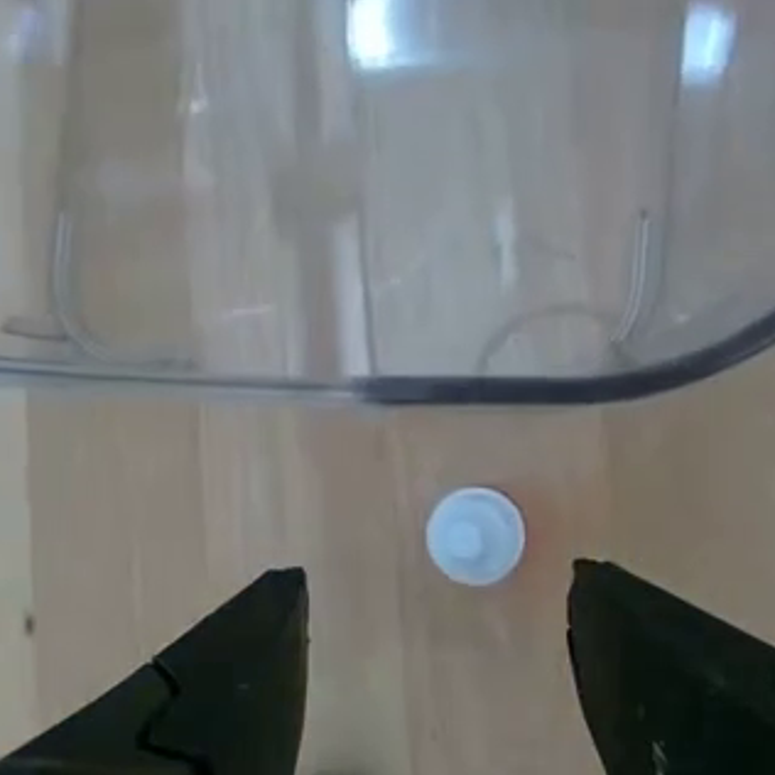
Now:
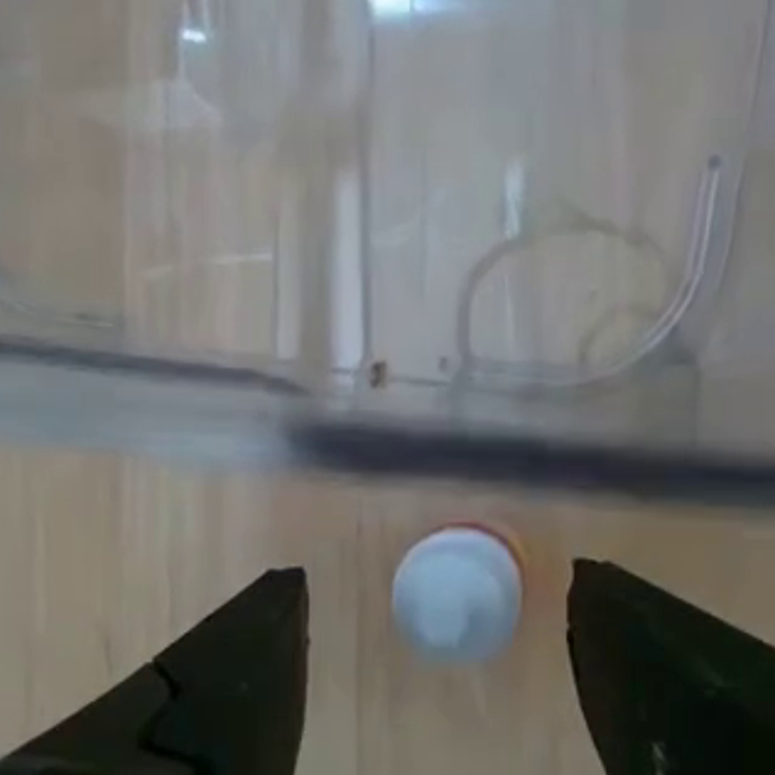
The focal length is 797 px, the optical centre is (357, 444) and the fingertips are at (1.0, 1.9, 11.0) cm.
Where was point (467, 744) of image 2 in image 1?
[493, 672]
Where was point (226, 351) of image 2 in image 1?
[271, 375]
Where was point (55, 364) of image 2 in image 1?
[135, 381]
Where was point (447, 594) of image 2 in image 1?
[465, 530]
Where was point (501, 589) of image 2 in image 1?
[509, 528]
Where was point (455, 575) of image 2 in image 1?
[471, 516]
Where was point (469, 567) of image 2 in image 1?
[482, 510]
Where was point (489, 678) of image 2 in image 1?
[509, 621]
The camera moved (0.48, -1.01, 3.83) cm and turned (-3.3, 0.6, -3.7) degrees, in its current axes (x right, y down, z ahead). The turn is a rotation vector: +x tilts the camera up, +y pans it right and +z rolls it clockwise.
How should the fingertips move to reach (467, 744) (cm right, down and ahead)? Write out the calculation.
Same point in image 1: (493, 672)
Lens distortion: small
Corrected for the turn = (493, 672) rotated by (3.3, -0.6, 3.7) degrees = (469, 631)
Parallax in y = 631 − 744 = -113 px
Pixels from centre = 631 − 444 = 187 px
Depth = (focal length × move down − pixels from centre × move ahead) / parallax = (797 × (-1.01) − 187 × 3.83) / (-113) = (-804.97 − 716.21) / (-113) = -1521.18 / (-113) = 13.5 cm
Right of the camera = (x − centre x) × depth / focal length = (467 − 357) × 13.5 / 797 = 1.9 cm
Down from the camera = (y − centre y) × depth / focal length = (744 − 444) × 13.5 / 797 = 5.1 cm
From the fingertips = (right, down, depth) − fingertips = (1.9, 5.1, 13.5) − (1.0, 1.9, 11.0) = (0.9, 3.2, 2.5) cm
Between the fingers? no
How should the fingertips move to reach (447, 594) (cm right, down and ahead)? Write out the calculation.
Same point in image 1: (465, 530)
Lens distortion: small
Corrected for the turn = (465, 530) rotated by (3.3, -0.6, 3.7) degrees = (452, 490)
Parallax in y = 490 − 594 = -104 px
Pixels from centre = 490 − 444 = 46 px
Depth = (focal length × move down − pixels from centre × move ahead) / parallax = (797 × (-1.01) − 46 × 3.83) / (-104) = (-804.97 − 176.18) / (-104) = -981.15 / (-104) = 9.4 cm
Right of the camera = (x − centre x) × depth / focal length = (447 − 357) × 9.4 / 797 = 1.1 cm
Down from the camera = (y − centre y) × depth / focal length = (594 − 444) × 9.4 / 797 = 1.8 cm
From the fingertips = (right, down, depth) − fingertips = (1.1, 1.8, 9.4) − (1.0, 1.9, 11.0) = (0.1, -0.1, -1.6) cm
Between the fingers? yes
